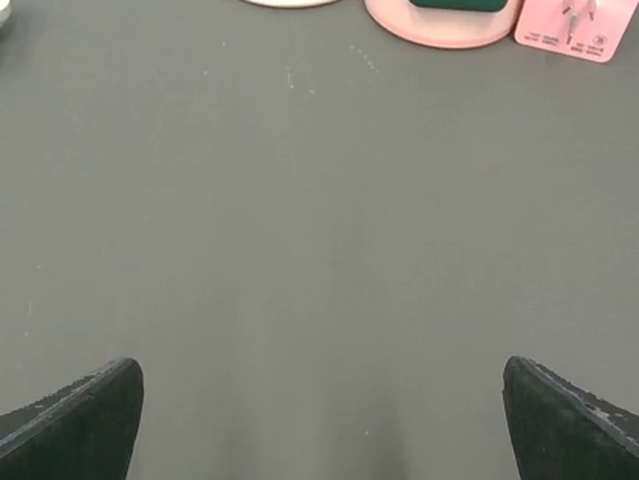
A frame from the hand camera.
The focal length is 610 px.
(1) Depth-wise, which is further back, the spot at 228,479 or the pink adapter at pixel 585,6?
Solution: Farther: the pink adapter at pixel 585,6
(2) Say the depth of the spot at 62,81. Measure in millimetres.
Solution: About 352 mm from the camera.
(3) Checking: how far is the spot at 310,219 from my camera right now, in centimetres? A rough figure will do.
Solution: Somewhere near 29 cm.
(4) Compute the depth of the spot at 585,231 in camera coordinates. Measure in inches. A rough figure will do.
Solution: Around 12 in.
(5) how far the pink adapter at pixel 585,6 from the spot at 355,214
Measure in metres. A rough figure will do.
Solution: It's about 0.19 m.
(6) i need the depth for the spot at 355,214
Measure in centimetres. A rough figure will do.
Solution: I'd say 30 cm.
